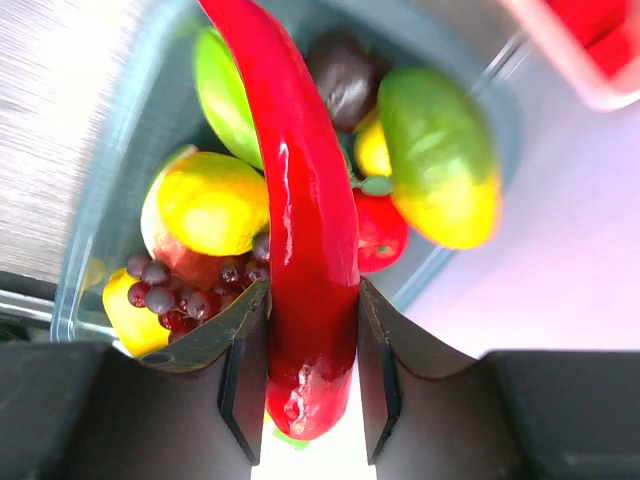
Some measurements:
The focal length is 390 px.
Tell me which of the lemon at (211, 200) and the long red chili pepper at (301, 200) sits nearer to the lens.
long red chili pepper
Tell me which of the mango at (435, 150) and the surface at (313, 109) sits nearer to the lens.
surface at (313, 109)
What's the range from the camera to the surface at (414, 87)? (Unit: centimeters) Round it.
22
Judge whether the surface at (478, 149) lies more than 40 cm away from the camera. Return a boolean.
False
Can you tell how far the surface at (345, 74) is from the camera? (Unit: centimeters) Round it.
24
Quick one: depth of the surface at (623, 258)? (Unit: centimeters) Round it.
23
